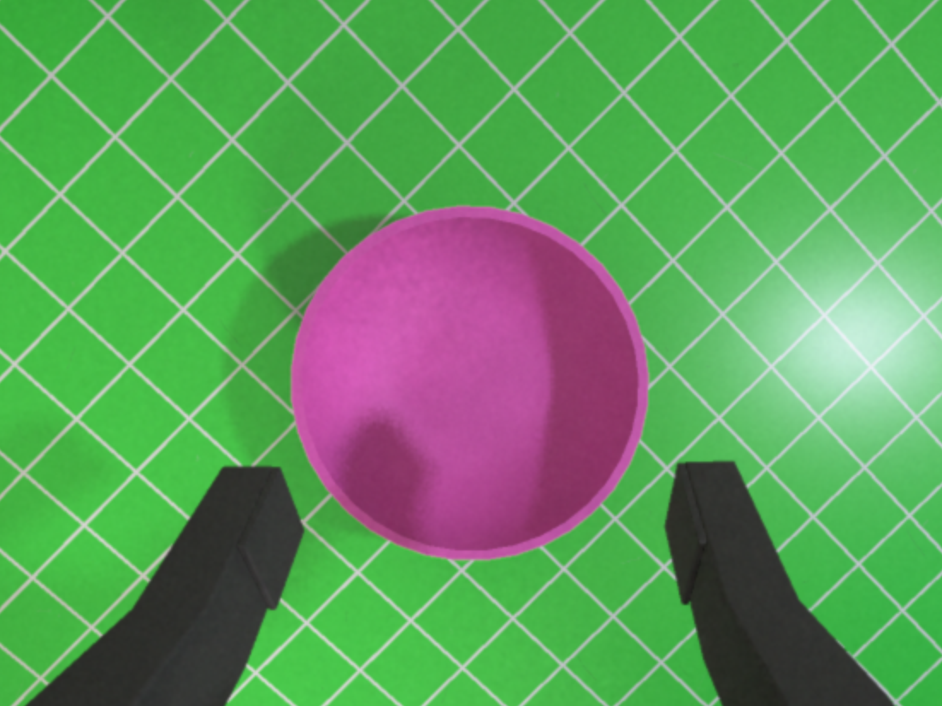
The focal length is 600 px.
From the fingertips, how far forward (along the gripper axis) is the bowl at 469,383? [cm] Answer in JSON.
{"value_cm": 7.7}
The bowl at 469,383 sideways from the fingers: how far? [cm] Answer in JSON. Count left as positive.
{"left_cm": 1.1}
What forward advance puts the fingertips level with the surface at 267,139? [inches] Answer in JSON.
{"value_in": 4.7}
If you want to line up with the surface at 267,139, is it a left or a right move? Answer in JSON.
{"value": "left"}
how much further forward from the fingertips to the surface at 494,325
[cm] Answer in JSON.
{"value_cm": 8.7}
